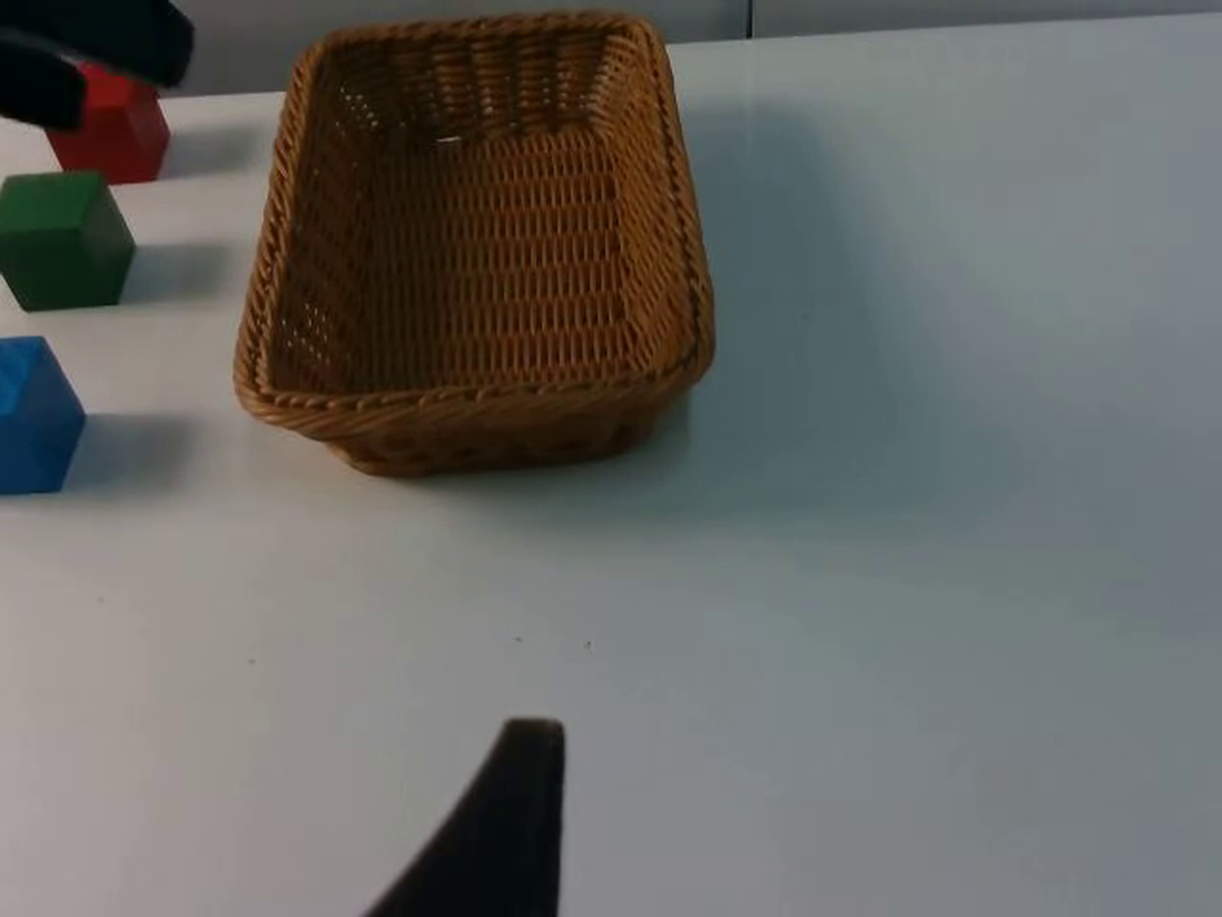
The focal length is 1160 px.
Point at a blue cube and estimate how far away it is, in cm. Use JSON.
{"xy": [37, 413], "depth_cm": 50.4}
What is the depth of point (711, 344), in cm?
46.5
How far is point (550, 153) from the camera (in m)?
0.655
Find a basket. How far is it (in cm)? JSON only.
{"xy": [478, 239], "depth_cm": 60.8}
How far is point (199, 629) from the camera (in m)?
0.467
